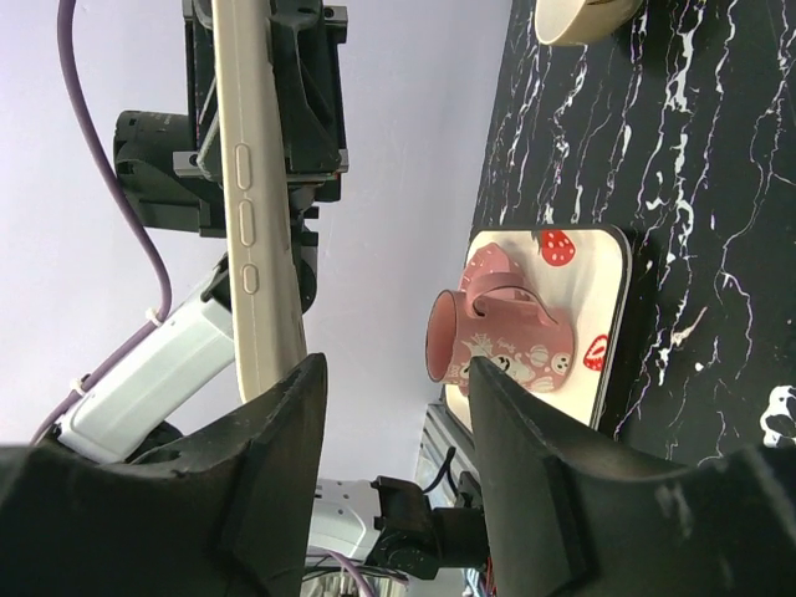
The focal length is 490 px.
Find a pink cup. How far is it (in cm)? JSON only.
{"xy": [526, 336], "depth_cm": 42.8}
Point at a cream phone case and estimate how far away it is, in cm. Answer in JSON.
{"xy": [266, 307], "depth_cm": 12.2}
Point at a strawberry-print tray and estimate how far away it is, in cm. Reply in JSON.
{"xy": [576, 268], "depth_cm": 45.9}
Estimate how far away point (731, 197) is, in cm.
30.6
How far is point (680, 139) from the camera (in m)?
0.354
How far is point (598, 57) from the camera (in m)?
0.476
